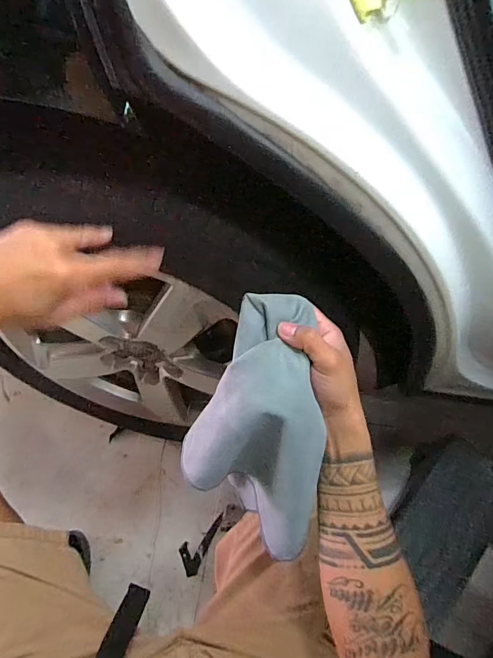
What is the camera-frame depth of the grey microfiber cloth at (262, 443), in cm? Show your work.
Opposite edges: (311, 302), (267, 551)
True size across the line of sight: about 25.0 cm
Apparent size = sqrt((311 - 267)^2 + (551 - 302)^2) = 253 px
Focal length: about 390 px
Distance = focal length * true size / apparent size = 390 * 25.0 / 253 = 38.5 cm
